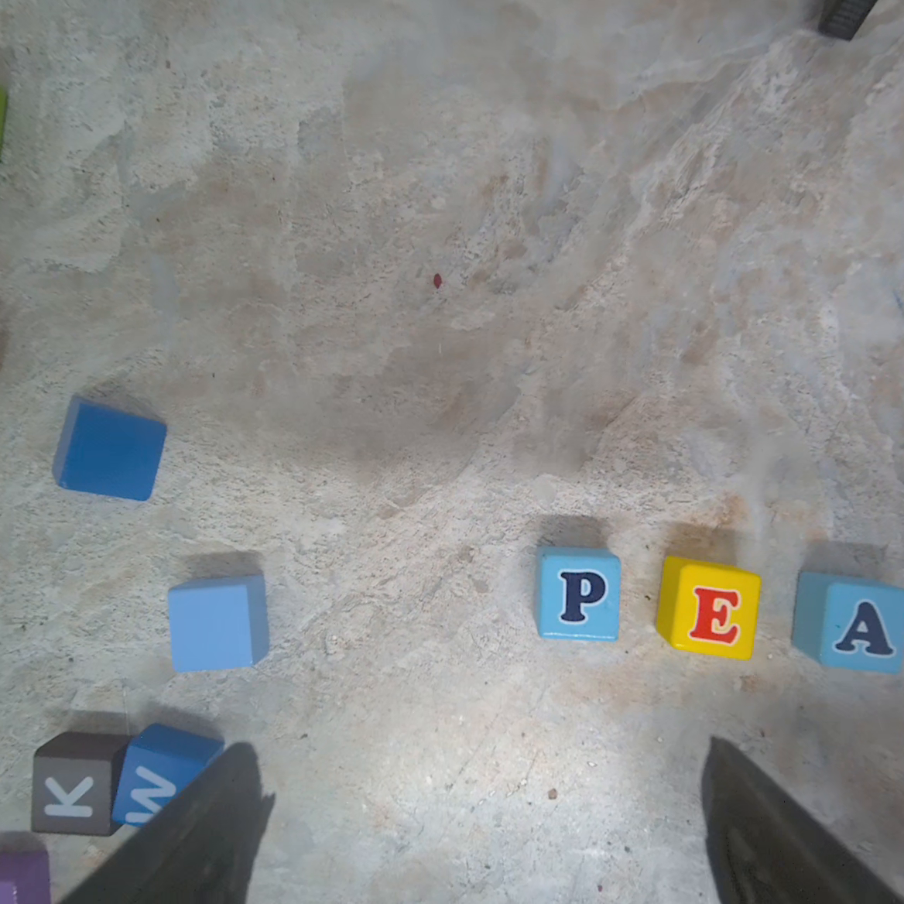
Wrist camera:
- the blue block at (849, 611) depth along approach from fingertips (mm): 77
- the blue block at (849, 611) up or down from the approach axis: down
